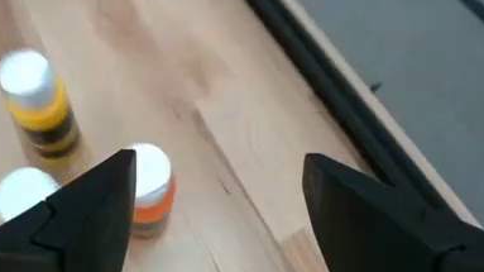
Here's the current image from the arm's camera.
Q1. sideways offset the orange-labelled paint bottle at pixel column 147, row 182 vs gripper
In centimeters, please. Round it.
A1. Something like 3cm to the left.

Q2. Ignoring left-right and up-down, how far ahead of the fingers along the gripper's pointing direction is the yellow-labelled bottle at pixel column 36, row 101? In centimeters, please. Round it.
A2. 11cm forward.

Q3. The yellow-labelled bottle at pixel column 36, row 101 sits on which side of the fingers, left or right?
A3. From what I can see, left.

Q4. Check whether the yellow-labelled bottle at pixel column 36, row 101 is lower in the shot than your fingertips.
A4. No.

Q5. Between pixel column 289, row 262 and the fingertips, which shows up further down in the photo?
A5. In the photo, pixel column 289, row 262 appears further down.

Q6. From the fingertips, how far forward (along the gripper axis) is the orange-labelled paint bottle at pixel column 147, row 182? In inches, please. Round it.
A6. Approx. 3in.

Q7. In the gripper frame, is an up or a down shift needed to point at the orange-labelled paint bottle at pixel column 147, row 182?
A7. Go down.

